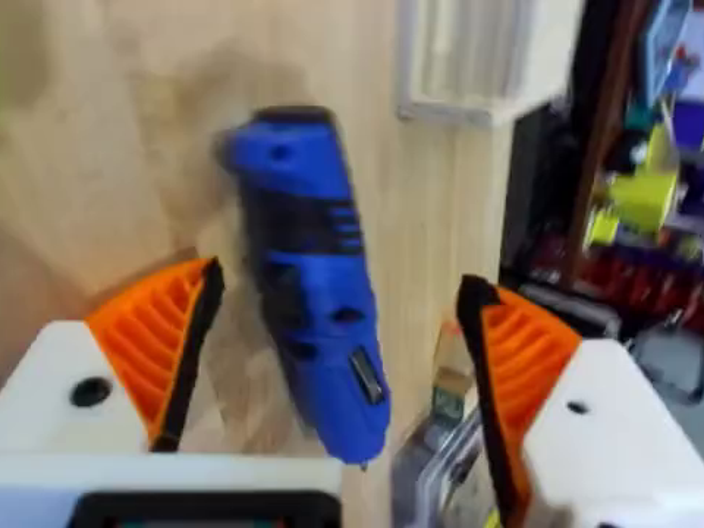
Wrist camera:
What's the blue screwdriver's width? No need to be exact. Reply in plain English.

5 centimeters wide.

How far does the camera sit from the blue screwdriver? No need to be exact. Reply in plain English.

It's about 21 centimeters away.

